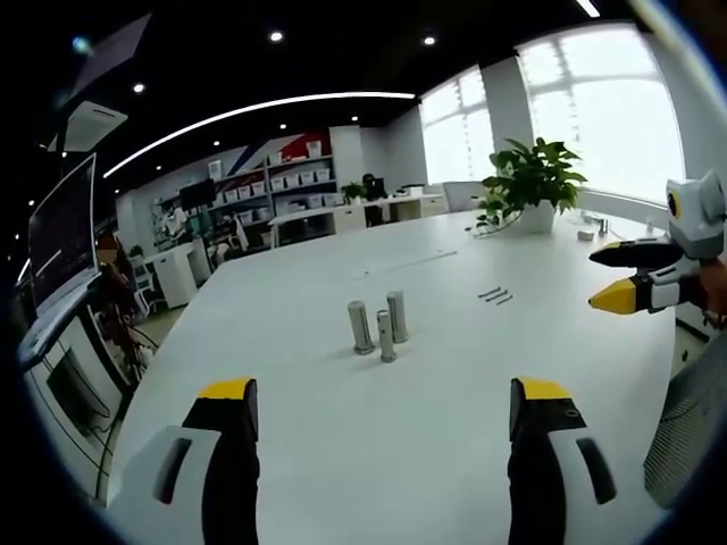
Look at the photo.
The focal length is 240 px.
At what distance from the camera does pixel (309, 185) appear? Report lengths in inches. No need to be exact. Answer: 196 inches
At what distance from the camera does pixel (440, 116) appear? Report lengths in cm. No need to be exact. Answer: 358 centimeters
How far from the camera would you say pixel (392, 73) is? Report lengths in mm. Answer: 3168 millimeters
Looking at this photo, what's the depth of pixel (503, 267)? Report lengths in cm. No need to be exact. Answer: 49 centimeters
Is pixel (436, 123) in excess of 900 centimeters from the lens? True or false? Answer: false
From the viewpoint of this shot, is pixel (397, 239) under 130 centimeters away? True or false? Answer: true
